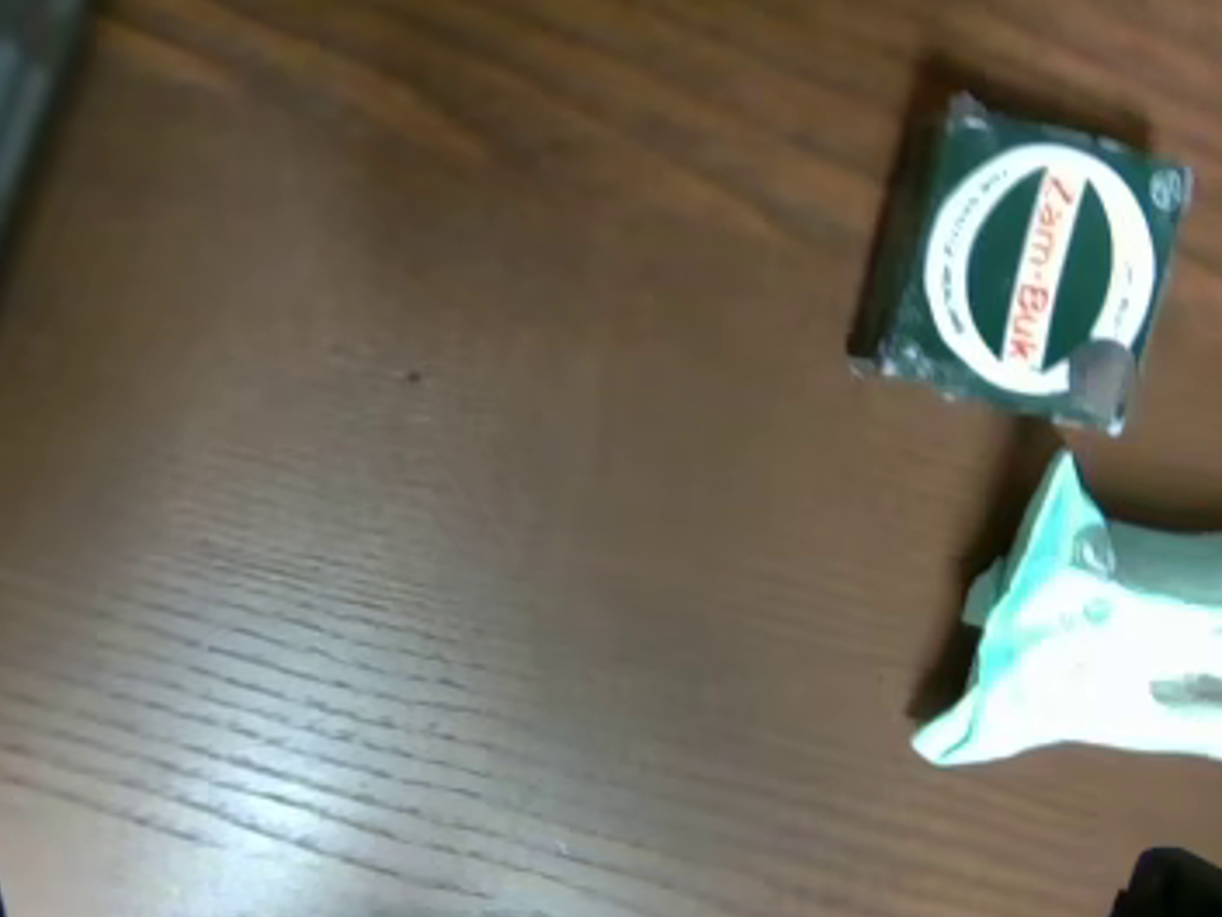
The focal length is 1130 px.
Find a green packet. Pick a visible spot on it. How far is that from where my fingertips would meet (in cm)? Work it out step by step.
Where the fingertips would meet: at (536, 915), depth ~ 9.5 cm
Green packet: at (1022, 255), depth ~ 25.6 cm
Forward = object depth - fingertip depth = 25.6 - 9.5 = 16.1 cm
Right of the fingertips ~ 10.9 cm
Down from the fingertips ~ -9.3 cm
Distance = sqrt(forward**2 + right**2 + down**2) = sqrt(16.1**2 + 10.9**2 + (-9.3)**2) = 21.6 cm
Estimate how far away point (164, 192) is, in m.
0.262
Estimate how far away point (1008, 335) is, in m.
0.258
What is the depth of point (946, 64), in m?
0.273
